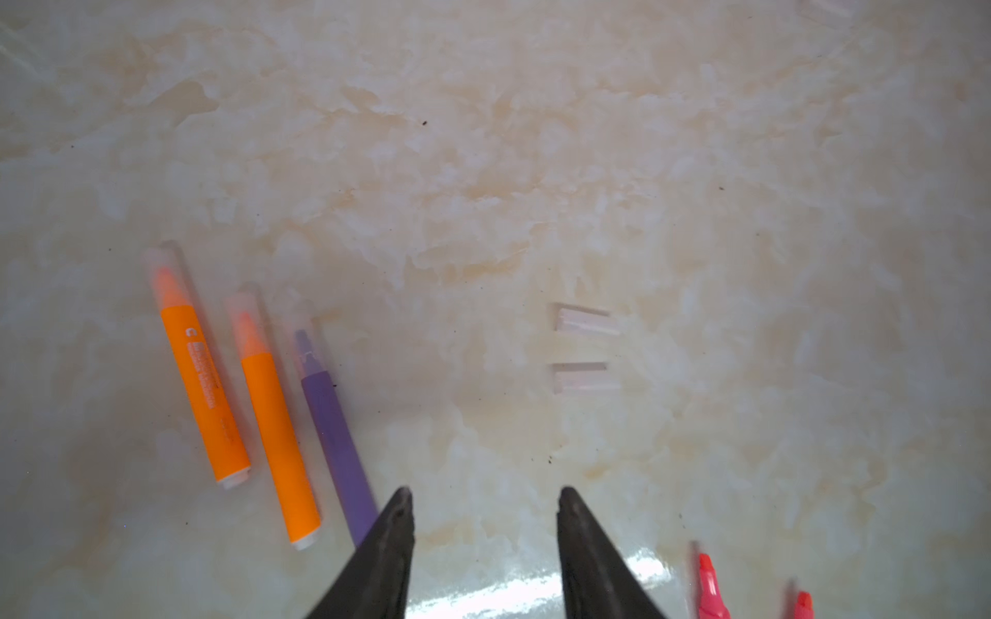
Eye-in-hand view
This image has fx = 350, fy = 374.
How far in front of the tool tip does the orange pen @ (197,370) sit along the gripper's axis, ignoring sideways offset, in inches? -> 3.6 inches
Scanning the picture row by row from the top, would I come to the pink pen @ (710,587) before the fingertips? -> No
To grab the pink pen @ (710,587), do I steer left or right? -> Right
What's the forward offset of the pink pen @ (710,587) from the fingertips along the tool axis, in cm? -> 4.2 centimetres
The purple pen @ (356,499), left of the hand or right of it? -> Left
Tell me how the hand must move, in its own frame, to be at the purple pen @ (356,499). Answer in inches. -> 2.7 inches to the left, 3.1 inches down, 2.3 inches forward
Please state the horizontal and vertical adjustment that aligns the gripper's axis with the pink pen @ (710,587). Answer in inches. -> 4.9 inches to the right, 5.0 inches down
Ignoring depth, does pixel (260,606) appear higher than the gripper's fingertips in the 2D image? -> No
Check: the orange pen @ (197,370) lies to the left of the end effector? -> Yes
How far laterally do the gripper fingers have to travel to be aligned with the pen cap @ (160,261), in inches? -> 7.7 inches to the left
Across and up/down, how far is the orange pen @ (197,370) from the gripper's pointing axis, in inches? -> 6.1 inches to the left, 1.0 inches down
